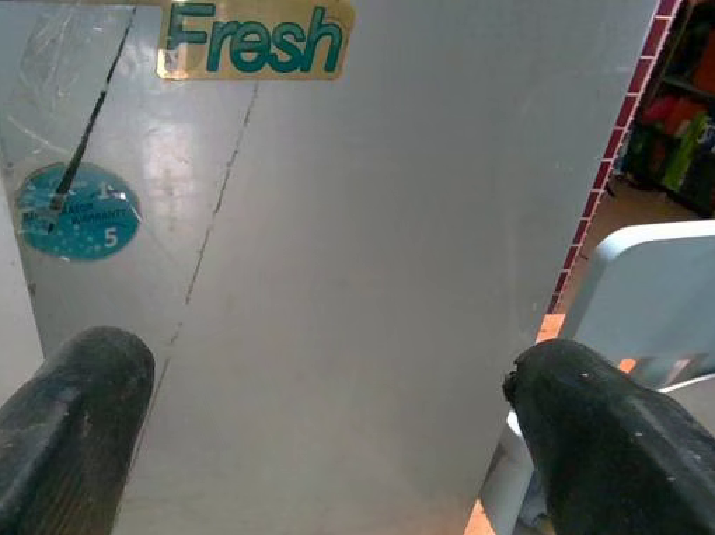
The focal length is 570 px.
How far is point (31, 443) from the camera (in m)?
0.064
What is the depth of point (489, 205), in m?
0.430
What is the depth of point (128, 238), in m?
0.375
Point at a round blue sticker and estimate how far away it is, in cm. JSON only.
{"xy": [97, 220], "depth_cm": 36.4}
